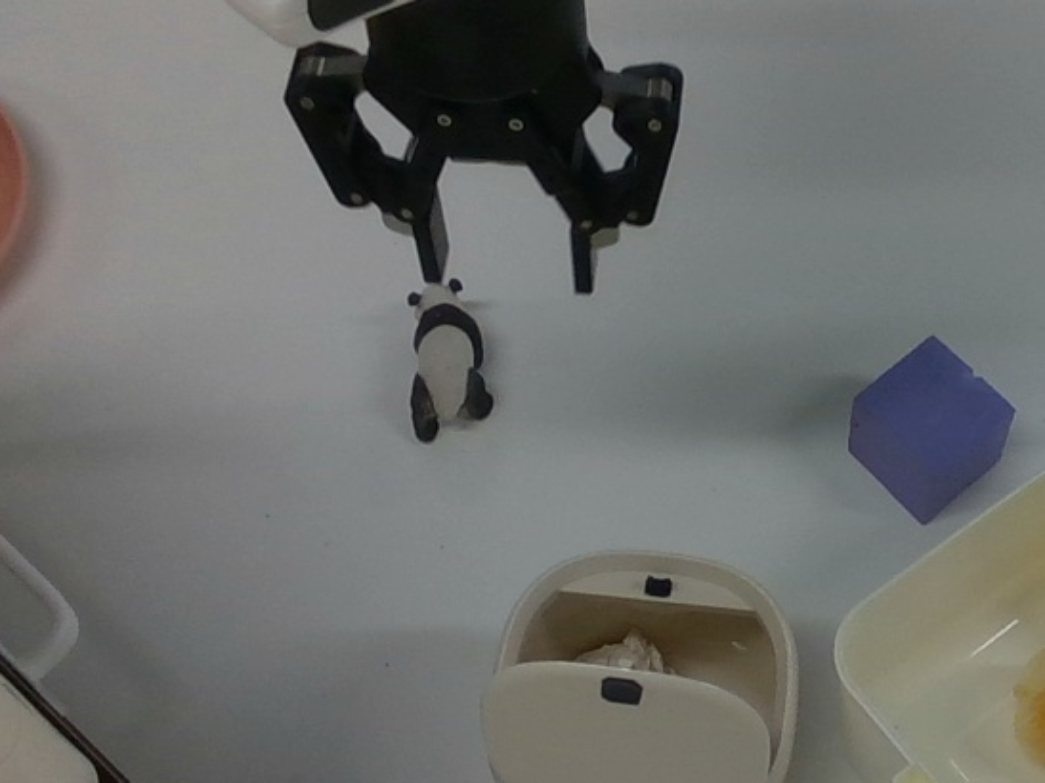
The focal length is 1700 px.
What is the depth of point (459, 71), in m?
0.559
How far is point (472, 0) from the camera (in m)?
0.535
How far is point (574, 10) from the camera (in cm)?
56.9
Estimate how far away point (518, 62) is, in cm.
56.1
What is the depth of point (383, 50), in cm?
56.8
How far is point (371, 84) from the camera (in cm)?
60.3
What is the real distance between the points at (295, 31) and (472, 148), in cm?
13.3
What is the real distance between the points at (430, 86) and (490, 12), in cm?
4.0
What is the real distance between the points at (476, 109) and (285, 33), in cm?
12.1
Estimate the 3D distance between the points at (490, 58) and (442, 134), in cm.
5.9
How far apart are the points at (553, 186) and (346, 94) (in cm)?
8.0
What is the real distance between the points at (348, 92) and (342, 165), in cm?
3.1
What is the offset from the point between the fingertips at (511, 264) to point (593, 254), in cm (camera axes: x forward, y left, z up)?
-1.9, -3.5, 0.1
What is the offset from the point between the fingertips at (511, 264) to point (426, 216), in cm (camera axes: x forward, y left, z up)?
-2.9, 2.8, 1.4
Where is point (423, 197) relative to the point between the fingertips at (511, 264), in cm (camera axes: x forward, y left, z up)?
-4.8, 2.6, 1.8
